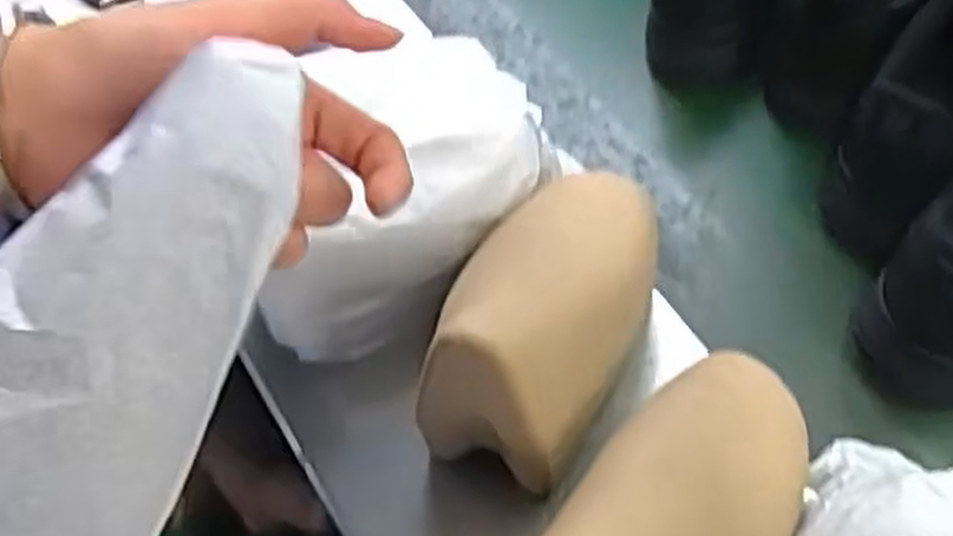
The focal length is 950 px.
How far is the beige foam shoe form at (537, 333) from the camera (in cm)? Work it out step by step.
Edge pixels: (597, 172), (452, 461)
Physical span ≈ 17.6 cm
Span in pixels = √((597 − 452)² + (461 − 172)²) = 323 px
Distance from the camera = focal length × physical span ÷ span in pixels = 950 × 17.6 ÷ 323 = 51.8 cm
